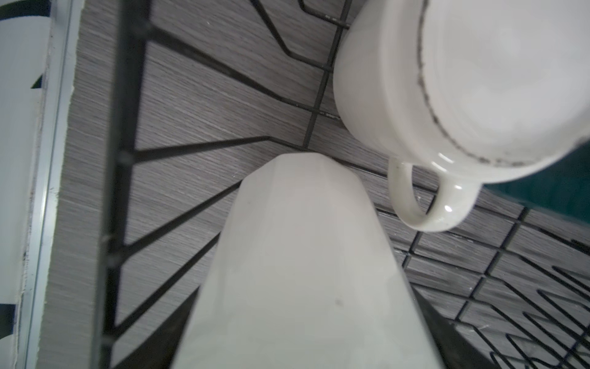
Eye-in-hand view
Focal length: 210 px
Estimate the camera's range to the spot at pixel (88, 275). ~181 mm.
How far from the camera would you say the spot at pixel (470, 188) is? ~76 mm.
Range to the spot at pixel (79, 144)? ~155 mm.
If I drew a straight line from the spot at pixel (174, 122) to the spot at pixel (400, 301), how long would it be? ~172 mm.
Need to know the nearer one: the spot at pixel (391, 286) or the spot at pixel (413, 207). The spot at pixel (391, 286).
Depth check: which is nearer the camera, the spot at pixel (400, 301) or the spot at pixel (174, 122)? The spot at pixel (400, 301).
